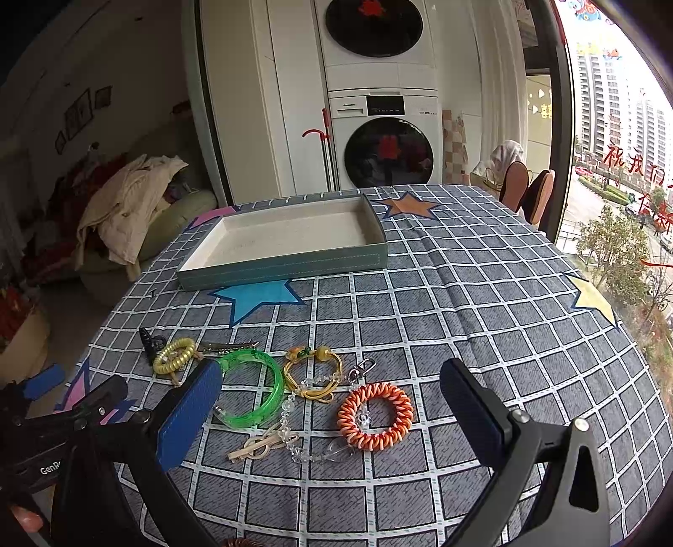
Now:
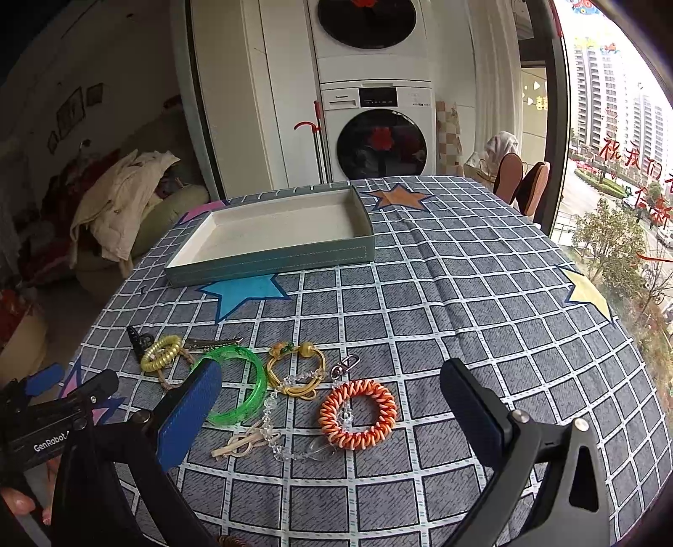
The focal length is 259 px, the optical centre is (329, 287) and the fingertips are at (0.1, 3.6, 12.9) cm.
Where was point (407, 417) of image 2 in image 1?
[423, 419]
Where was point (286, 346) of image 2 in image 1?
[303, 350]
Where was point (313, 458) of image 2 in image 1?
[331, 459]
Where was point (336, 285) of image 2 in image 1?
[350, 291]
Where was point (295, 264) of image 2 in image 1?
[309, 270]
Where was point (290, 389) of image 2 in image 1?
[307, 392]
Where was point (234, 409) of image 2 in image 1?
[251, 411]
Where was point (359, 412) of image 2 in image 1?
[376, 414]
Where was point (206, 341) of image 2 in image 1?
[220, 344]
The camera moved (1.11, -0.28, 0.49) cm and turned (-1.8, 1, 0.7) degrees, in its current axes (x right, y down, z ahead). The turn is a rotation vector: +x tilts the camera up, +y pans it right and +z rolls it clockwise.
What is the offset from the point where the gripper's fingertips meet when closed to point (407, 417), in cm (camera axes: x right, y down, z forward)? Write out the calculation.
Same point in image 1: (423, 419)
Lens distortion: too large to triangulate
Depth by eye ≈ 16.4 cm
Right of the camera ≈ 5.7 cm
Down from the camera ≈ 9.4 cm
From the fingertips = (right, down, depth) - fingertips = (5.7, 9.4, 16.4) - (0.1, 3.6, 12.9) = (5.6, 5.8, 3.5) cm
Between the fingers? no
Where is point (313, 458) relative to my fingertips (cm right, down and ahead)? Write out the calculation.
Same point in image 1: (331, 459)
Lens distortion: too large to triangulate
Depth by eye ≈ 14.8 cm
Right of the camera ≈ -1.1 cm
Down from the camera ≈ 11.6 cm
From the fingertips = (right, down, depth) - fingertips = (-1.1, 11.6, 14.8) - (0.1, 3.6, 12.9) = (-1.2, 8.0, 1.9) cm
Between the fingers? no
